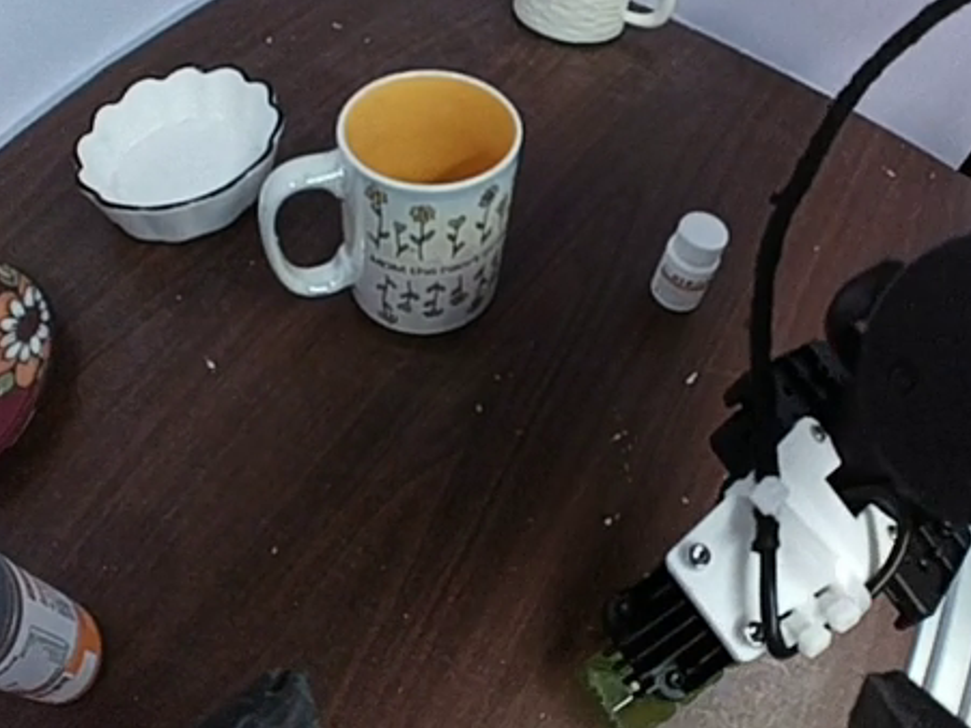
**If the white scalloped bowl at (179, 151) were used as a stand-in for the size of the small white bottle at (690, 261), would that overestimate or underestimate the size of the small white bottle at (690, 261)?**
overestimate

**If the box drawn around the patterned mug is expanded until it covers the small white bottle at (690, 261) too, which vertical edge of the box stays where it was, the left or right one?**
left

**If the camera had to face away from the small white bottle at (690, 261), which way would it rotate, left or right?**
left

